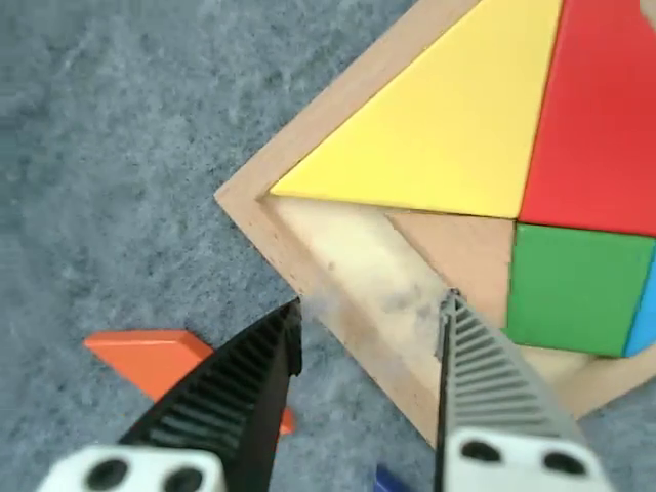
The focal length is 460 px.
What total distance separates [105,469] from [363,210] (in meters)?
0.090

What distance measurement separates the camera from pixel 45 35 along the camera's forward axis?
13.7 cm

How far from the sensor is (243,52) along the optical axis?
0.429 ft

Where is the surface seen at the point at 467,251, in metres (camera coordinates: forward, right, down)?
(0.129, 0.039, 0.002)

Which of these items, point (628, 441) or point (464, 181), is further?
point (628, 441)

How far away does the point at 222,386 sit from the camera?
0.095 metres

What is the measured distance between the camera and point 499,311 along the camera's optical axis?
0.133 meters

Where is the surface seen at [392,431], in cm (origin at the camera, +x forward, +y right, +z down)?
(15.9, 2.2, 6.4)

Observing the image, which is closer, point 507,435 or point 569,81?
point 507,435

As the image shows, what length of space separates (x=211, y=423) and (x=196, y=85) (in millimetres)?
95

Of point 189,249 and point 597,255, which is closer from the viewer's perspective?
point 597,255

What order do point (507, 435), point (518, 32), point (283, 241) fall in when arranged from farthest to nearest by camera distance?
point (283, 241) > point (518, 32) > point (507, 435)

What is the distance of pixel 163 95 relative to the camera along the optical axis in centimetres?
13.8

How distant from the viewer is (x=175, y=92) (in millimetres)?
137

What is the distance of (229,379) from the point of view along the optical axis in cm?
9.8

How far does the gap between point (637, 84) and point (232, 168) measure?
10.9cm

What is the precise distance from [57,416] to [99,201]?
90 mm

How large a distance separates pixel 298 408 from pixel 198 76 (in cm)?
11.3

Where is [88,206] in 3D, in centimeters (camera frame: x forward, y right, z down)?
(15.1, -7.8, -1.3)

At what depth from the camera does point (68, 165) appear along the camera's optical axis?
0.148 meters

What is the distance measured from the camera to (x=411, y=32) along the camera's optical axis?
0.116m

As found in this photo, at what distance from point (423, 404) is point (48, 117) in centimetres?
14.7

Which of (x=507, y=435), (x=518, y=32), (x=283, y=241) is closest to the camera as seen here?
(x=507, y=435)
